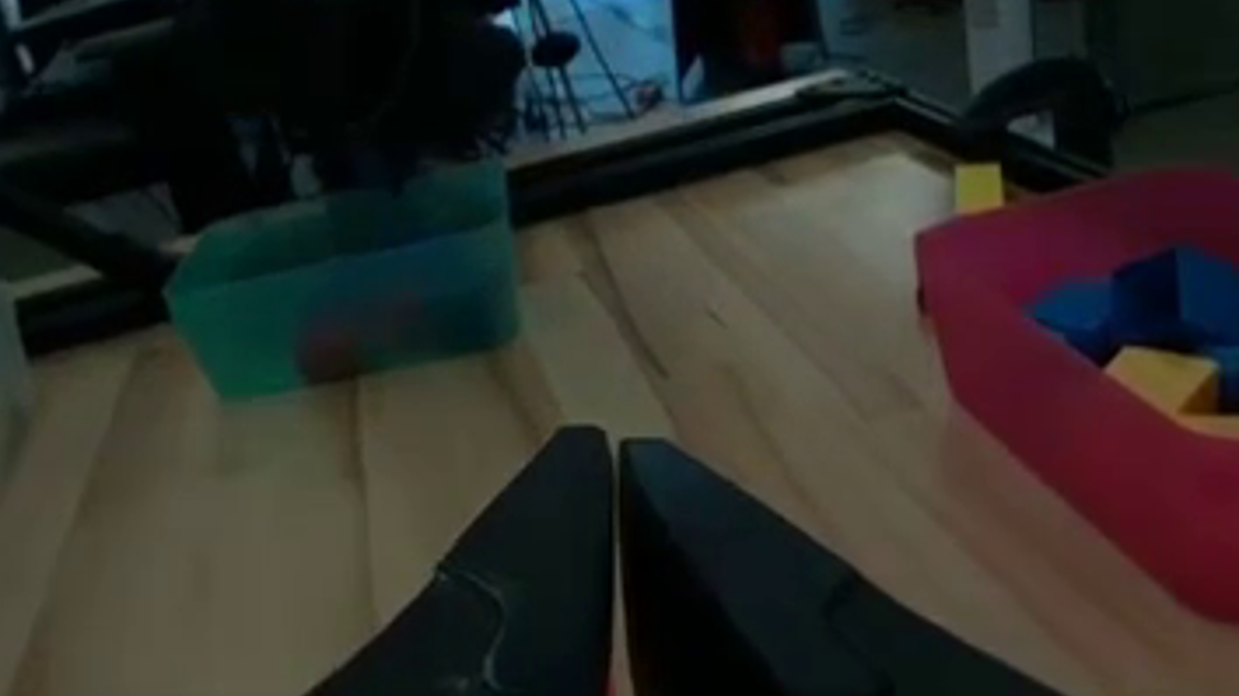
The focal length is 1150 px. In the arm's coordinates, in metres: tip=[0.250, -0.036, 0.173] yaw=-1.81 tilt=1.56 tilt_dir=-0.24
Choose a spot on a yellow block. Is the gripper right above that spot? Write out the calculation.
Yellow block: at (1191, 382)
Where the gripper would land: below the picture
Gap right in the picture ≈ 0.184 m
Gap up in the picture ≈ 0.242 m
Picture right, in the arm's axes = (cos(yaw), sin(yaw)) = (cos(-1.81), sin(-1.81)) = (-0.237, -0.972)
Picture up, in the arm's axes = (-sin(yaw), cos(yaw)) = (0.972, -0.237)
Move = gap right × picture right + gap up × picture up = 0.184 × (-0.237, -0.972) + 0.242 × (0.972, -0.237) = (0.192, -0.236) m
Goal = tip + move = (0.250, -0.036) + (0.192, -0.236) = (0.442, -0.272) m
Distance to move = √(0.192² + (-0.236)²) = 0.304 m
Lined up (within 0.02 m)? 0.304 ≥ 0.02, so no
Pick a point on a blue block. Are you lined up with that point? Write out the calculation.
Blue block: at (1076, 306)
Where the gripper would land: below the picture
Gap right in the picture ≈ 0.177 m
Gap up in the picture ≈ 0.312 m
Picture right, in the arm's axes = (cos(yaw), sin(yaw)) = (cos(-1.81), sin(-1.81)) = (-0.237, -0.972)
Picture up, in the arm's axes = (-sin(yaw), cos(yaw)) = (0.972, -0.237)
Move = gap right × picture right + gap up × picture up = 0.177 × (-0.237, -0.972) + 0.312 × (0.972, -0.237) = (0.261, -0.246) m
Goal = tip + move = (0.250, -0.036) + (0.261, -0.246) = (0.511, -0.282) m
Distance to move = √(0.261² + (-0.246)²) = 0.359 m
Lined up (within 0.02 m)? 0.359 ≥ 0.02, so no
